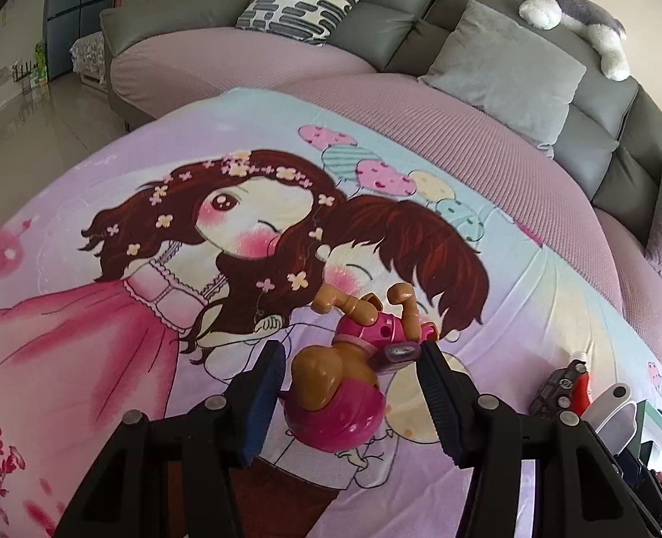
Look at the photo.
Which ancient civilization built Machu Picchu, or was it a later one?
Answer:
Machu Picchu was built by the Inca in the 15th century, so it isn't ancient.
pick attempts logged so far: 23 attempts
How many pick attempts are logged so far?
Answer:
23 attempts
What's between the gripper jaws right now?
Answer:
a pink and brown toy figure
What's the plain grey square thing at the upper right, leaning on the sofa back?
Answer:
a cushion
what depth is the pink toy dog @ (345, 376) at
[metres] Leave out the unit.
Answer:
0.099
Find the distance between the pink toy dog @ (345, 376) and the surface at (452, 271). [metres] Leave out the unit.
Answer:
0.158
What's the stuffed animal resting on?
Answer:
the back of the grey sofa
